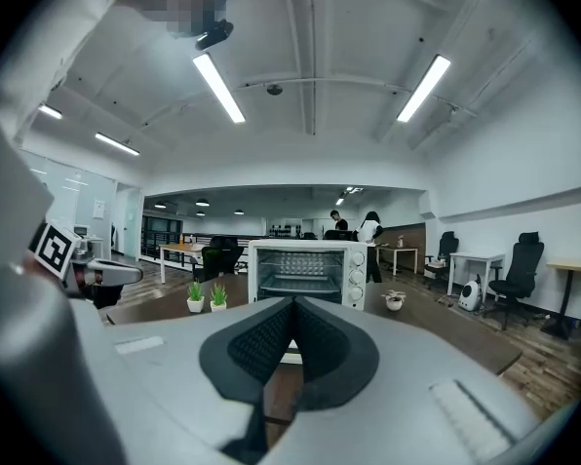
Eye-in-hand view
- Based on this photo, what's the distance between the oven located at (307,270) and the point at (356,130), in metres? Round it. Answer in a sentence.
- It comes to 3.4 m.
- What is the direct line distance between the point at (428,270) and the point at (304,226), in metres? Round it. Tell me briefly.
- Roughly 3.6 m in a straight line.
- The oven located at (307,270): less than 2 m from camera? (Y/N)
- Y.
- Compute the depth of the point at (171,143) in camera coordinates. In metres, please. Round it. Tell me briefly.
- 3.1 m from the camera.
